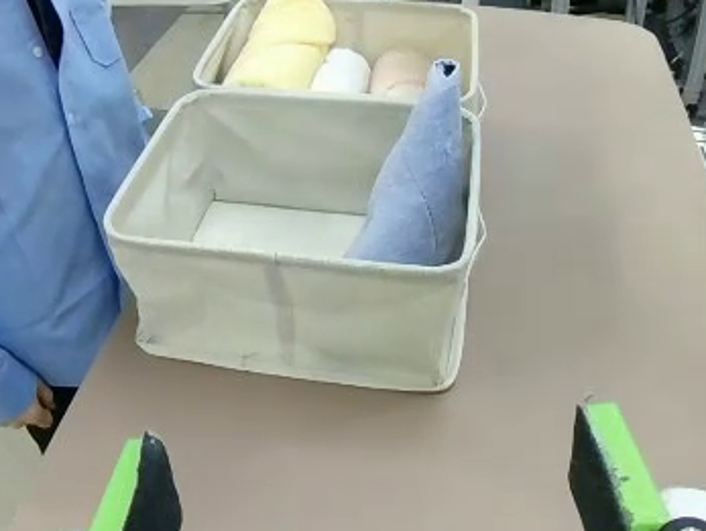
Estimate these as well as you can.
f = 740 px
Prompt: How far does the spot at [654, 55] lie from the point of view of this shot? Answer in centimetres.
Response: Around 103.7 cm.

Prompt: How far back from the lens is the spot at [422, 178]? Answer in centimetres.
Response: Around 58.6 cm.

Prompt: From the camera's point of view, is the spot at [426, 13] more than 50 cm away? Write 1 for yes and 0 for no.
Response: 1

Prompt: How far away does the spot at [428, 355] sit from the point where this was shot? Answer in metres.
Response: Around 0.566 m.

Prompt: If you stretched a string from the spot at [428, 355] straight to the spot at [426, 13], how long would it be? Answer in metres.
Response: Around 0.443 m.

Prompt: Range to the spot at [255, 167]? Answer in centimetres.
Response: Around 73.0 cm.

